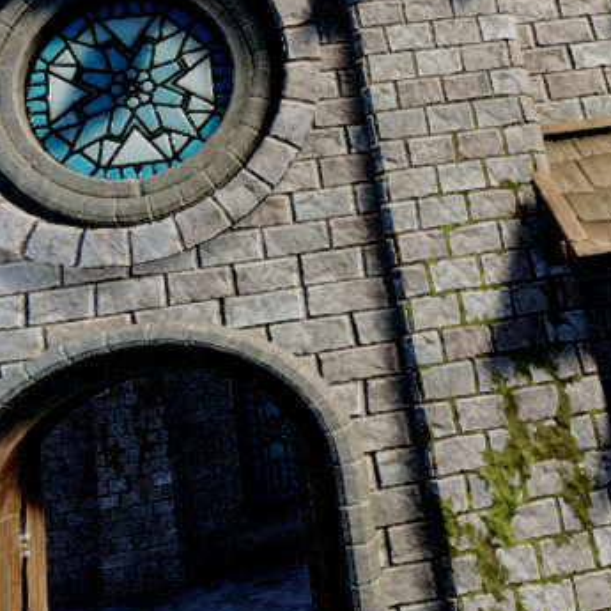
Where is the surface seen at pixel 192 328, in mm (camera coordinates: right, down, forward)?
(-588, 105, 3141)

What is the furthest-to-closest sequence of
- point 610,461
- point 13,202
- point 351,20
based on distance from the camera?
point 13,202 > point 351,20 > point 610,461

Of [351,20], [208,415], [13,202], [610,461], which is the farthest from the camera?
[208,415]

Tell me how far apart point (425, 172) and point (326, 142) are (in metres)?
0.63

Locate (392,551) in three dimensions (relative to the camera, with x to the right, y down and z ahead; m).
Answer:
(0.47, 1.25, 3.07)

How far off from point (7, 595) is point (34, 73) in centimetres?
306

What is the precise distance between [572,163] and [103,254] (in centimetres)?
279

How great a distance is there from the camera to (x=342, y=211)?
3274mm

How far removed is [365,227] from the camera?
326cm

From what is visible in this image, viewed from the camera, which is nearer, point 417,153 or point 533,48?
point 417,153

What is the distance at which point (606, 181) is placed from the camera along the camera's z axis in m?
3.04

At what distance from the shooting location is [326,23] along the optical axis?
341 cm

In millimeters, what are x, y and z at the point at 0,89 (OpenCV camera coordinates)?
(-1874, -1358, 3607)

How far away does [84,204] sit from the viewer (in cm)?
345

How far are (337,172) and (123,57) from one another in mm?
1678

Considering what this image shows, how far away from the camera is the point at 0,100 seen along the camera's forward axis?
3.60m

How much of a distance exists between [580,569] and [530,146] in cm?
228

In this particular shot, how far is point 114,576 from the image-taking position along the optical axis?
328 inches

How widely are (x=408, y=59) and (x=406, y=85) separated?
18 cm

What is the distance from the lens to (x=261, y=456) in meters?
9.11

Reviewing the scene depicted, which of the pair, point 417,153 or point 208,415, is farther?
point 208,415

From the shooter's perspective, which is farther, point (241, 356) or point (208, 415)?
point (208, 415)

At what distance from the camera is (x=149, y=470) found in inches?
333
